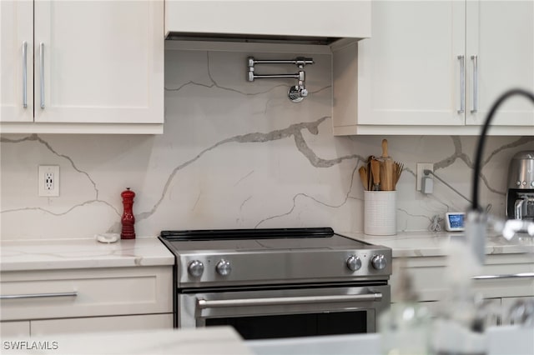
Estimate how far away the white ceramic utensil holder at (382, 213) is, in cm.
309.8
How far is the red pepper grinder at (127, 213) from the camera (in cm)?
294.1
